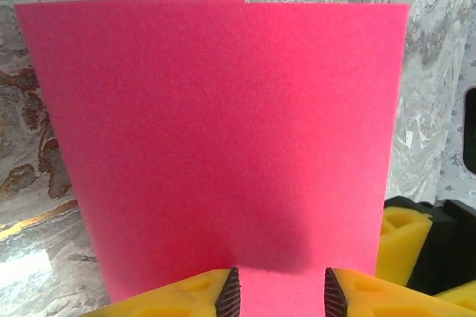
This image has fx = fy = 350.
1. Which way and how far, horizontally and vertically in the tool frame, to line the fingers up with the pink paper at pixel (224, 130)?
Left 1.4 cm and up 4.2 cm
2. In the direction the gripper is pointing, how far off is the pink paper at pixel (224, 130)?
~0.6 cm
